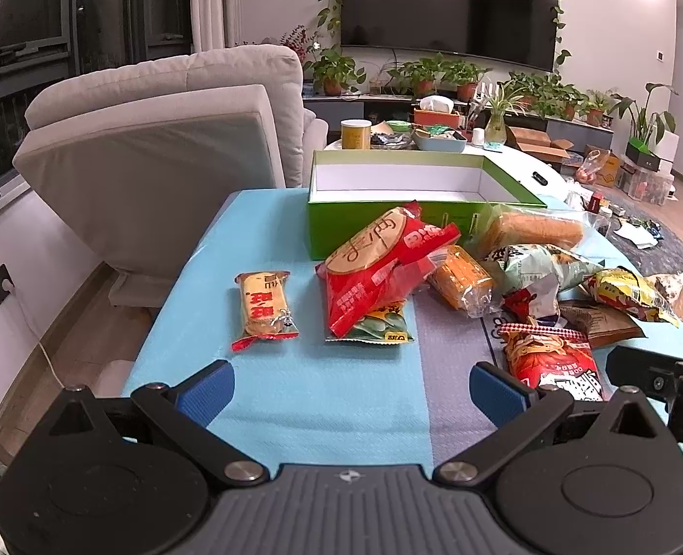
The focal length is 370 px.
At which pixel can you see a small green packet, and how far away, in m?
[379,331], 0.293 m

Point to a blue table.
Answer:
(272, 407)

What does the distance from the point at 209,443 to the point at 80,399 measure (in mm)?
42

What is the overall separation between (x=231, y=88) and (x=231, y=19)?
2.07 m

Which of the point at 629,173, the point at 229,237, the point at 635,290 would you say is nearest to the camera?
the point at 635,290

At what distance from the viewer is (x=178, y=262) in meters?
0.83

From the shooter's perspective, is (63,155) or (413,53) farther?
(413,53)

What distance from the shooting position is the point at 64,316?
1.02 meters

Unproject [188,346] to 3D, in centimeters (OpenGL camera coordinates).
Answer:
(-13.1, -5.9, -29.1)

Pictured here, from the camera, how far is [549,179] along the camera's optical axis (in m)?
0.96

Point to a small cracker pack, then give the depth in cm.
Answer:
(264, 304), 31.5 cm

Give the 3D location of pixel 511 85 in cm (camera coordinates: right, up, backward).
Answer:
(121.5, 138.2, -217.4)

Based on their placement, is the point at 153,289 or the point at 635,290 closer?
the point at 635,290

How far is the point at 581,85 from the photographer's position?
212.7cm

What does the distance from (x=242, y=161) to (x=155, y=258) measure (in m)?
0.41

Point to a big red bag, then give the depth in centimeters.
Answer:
[379,274], 29.1 centimeters

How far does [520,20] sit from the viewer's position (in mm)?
1910

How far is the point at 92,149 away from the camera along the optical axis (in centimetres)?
49.4

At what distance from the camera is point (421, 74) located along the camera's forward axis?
214.6cm

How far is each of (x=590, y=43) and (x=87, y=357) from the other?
11.701 ft

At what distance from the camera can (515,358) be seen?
0.860ft

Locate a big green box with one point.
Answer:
(399, 206)
